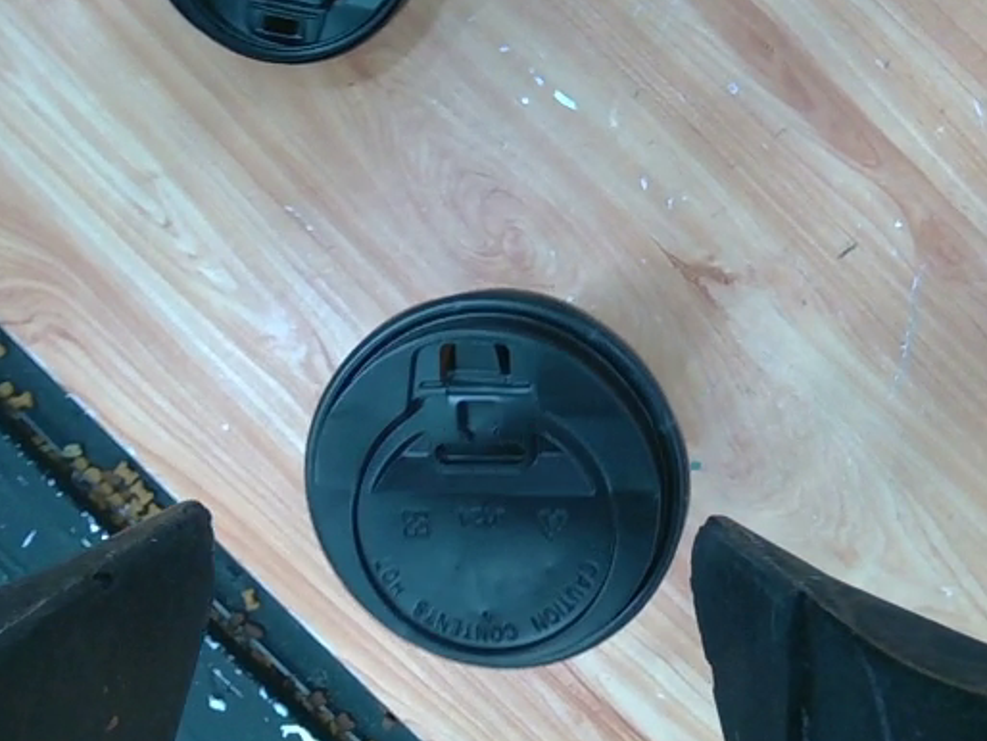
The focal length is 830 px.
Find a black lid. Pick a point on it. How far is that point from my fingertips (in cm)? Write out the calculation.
Where the fingertips would meet: pixel (450, 523), depth ≈ 14.9 cm
Black lid: pixel (494, 452), depth ≈ 17.7 cm
Forward = object depth − fingertip depth = 17.7 − 14.9 = 2.8 cm
Right of the fingertips ≈ 0.8 cm
Down from the fingertips ≈ -1.2 cm
Distance = √(forward² + right² + down²) = √(2.8² + 0.8² + (-1.2)²) = 3.1 cm
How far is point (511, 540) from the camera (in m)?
0.18
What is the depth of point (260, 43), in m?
0.27
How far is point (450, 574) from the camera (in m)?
0.19
